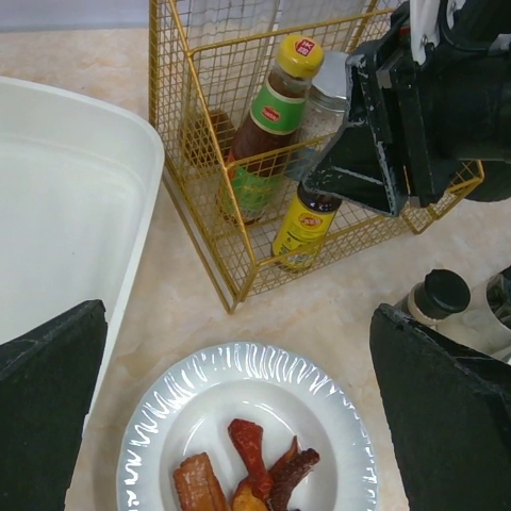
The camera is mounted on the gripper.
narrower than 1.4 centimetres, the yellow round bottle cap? No
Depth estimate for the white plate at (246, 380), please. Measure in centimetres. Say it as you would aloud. Forty centimetres
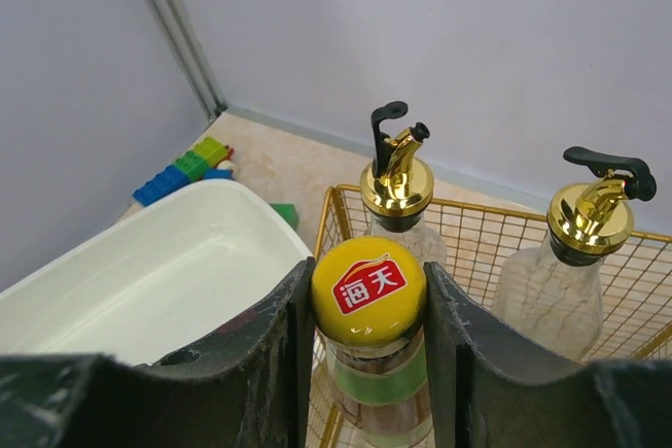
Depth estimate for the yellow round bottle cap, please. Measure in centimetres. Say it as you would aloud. Twelve centimetres
